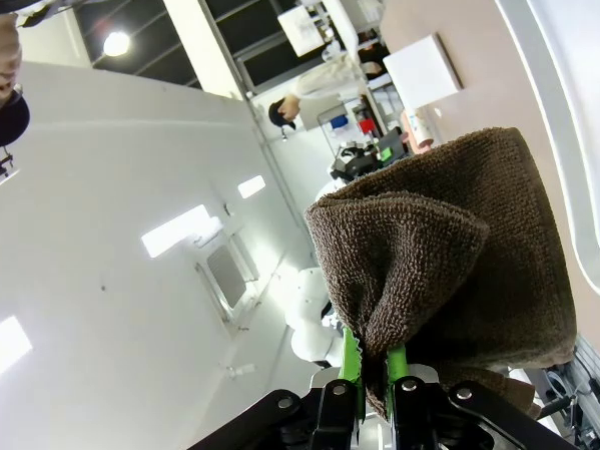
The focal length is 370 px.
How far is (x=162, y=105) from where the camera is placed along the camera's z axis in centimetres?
322.1

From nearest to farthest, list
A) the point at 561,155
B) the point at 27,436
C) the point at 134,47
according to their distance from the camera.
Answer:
the point at 561,155 < the point at 27,436 < the point at 134,47

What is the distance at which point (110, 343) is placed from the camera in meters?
1.73

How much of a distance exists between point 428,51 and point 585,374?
76.7cm

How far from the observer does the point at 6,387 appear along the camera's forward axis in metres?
1.04

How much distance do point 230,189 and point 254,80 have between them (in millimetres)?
2704

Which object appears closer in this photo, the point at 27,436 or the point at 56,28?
the point at 27,436

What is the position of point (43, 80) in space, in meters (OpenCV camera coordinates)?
(-1.652, -0.951, 1.819)

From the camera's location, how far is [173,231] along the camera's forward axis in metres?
2.71

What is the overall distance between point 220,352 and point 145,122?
2.00 meters

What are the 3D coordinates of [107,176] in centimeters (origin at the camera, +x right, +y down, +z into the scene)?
(-128.4, -33.1, 220.2)

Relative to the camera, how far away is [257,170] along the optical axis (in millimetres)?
5002

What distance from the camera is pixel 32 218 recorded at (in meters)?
1.52

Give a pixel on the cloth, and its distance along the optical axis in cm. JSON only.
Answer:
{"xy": [457, 270], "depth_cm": 11.5}

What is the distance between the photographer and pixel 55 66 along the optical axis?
194.8cm

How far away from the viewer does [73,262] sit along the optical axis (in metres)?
1.70

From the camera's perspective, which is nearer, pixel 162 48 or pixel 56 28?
pixel 56 28

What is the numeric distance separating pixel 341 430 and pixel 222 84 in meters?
5.83
